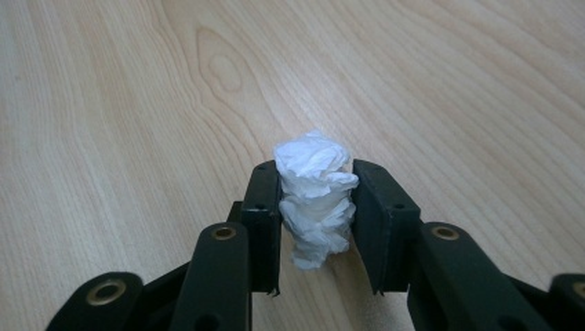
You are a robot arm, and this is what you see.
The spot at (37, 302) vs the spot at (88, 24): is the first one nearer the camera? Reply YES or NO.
YES
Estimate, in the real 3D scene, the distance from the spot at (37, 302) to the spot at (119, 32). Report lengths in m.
0.132
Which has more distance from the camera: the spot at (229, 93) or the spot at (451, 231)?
spot at (229, 93)
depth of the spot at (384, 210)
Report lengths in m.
0.073
